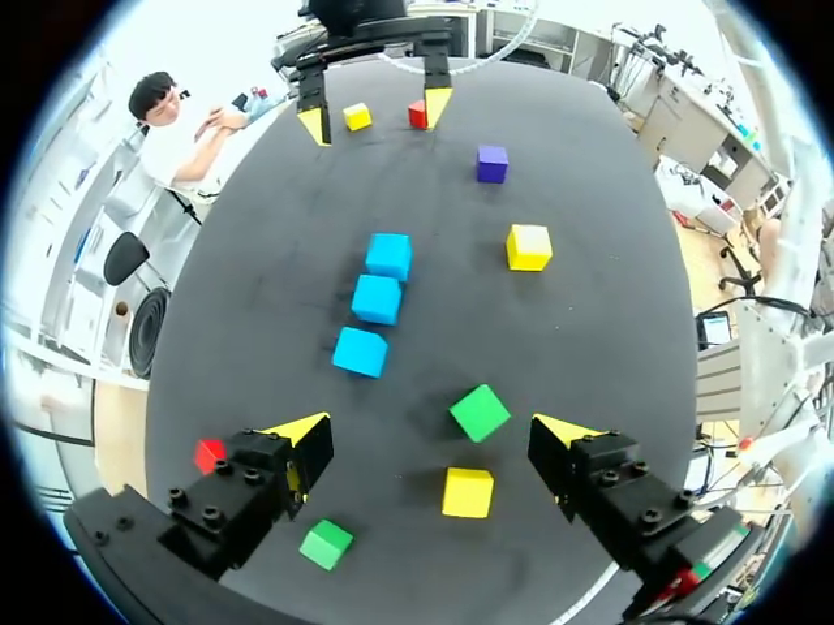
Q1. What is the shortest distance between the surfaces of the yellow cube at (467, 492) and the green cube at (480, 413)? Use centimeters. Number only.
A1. 2.6

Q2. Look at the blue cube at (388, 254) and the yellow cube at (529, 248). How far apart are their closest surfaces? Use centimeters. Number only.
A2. 8.5

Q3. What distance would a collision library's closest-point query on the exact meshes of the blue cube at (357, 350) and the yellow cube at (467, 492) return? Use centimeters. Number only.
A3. 8.7

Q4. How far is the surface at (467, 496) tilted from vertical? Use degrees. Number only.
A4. 89

